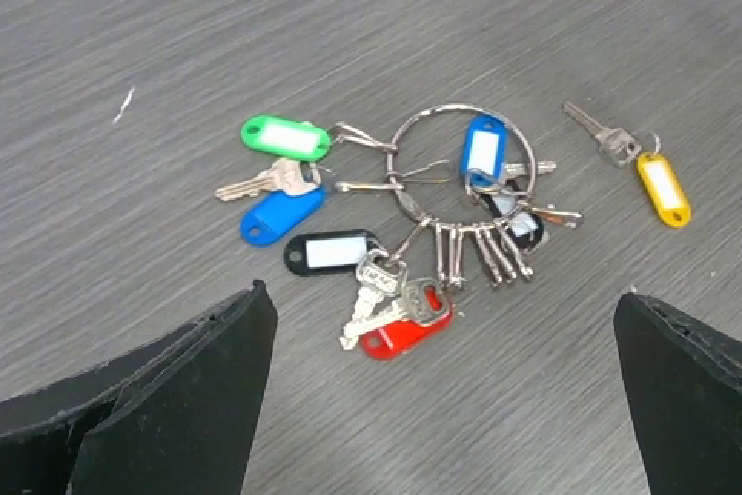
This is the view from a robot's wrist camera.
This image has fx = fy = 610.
Suppose the blue tag located at (278, 212) stays put and the red-tagged key located at (390, 340) gets nudged away from it. Seen from the camera, does the red-tagged key located at (390, 340) slide right or left? right
Always grabbing the rightmost remaining item in view, which of the blue tag located at (278, 212) or the red-tagged key located at (390, 340) gets picked second? the blue tag
To crop the red-tagged key located at (390, 340) out of the photo while keeping the yellow tag located at (656, 174), which edge should you trim from: bottom or top? bottom
